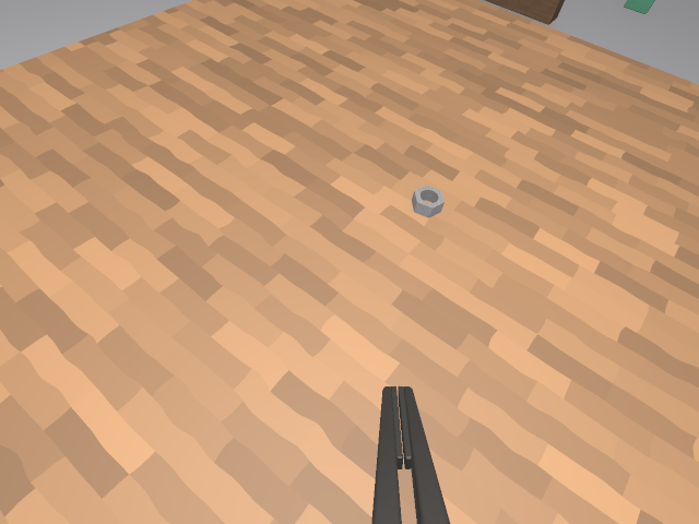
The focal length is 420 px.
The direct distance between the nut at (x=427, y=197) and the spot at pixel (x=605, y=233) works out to 16.9 centimeters.
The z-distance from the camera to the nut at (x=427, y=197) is 39.7 centimeters.
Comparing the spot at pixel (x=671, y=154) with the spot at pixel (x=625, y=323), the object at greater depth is the spot at pixel (x=671, y=154).
